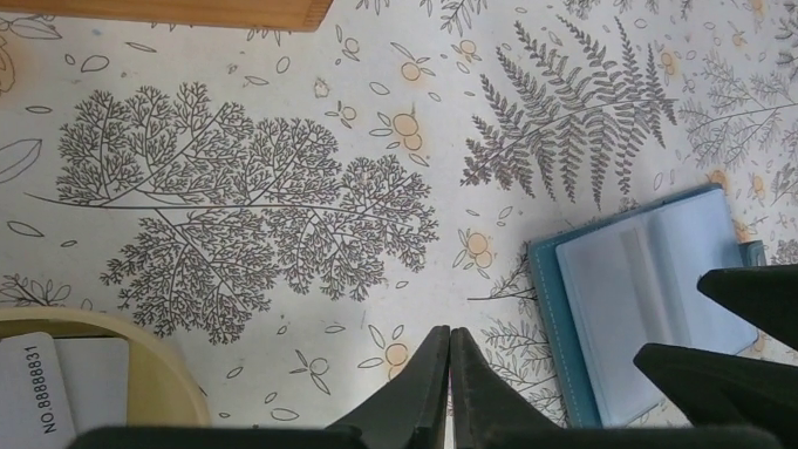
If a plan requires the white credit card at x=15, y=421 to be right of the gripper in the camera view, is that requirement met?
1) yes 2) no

2

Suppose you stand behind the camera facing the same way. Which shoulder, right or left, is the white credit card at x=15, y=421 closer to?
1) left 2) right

1

